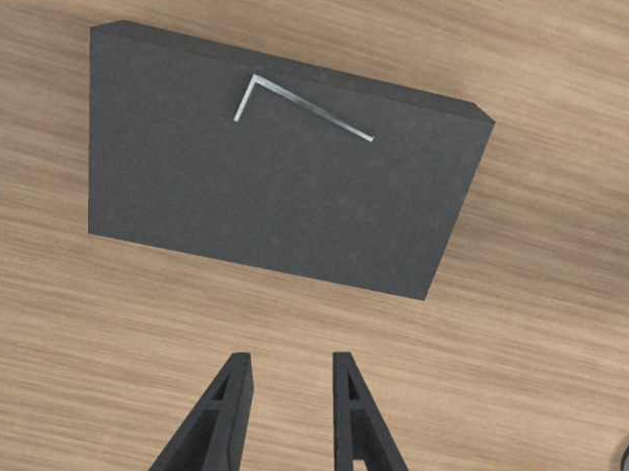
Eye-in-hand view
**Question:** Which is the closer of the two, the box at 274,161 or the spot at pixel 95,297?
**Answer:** The box at 274,161.

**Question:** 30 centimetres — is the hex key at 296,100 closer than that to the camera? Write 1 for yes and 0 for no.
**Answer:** 1

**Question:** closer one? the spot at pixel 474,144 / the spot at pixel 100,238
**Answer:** The spot at pixel 474,144.

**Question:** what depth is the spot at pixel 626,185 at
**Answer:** 24.4 centimetres.

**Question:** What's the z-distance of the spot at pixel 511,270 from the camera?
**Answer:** 26.9 centimetres.

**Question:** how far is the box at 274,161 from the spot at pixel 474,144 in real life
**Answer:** 8.2 centimetres.

